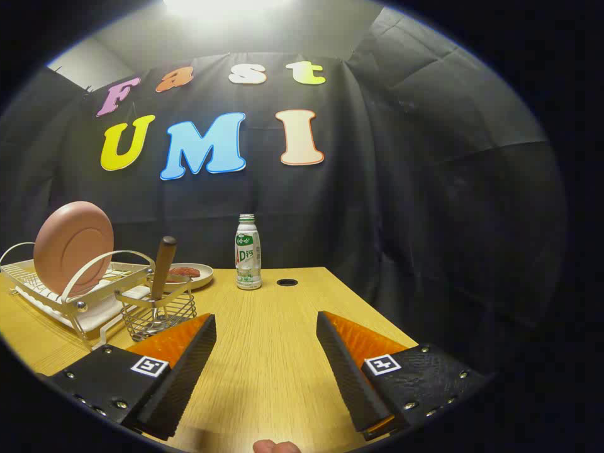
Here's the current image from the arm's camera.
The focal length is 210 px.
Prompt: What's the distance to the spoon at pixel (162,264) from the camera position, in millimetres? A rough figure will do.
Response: 140 mm, roughly.

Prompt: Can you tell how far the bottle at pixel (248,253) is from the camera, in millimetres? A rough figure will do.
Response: Close to 444 mm.

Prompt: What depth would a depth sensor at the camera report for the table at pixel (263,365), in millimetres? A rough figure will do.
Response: Estimated at 167 mm.

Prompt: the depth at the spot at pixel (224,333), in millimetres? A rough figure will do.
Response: Roughly 233 mm.

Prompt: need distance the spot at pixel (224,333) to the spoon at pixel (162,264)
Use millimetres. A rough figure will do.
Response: Estimated: 164 mm.

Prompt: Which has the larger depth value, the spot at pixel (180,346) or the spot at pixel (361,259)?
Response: It's the spot at pixel (361,259).

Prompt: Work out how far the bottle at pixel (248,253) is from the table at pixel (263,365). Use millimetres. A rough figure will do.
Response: About 306 mm.

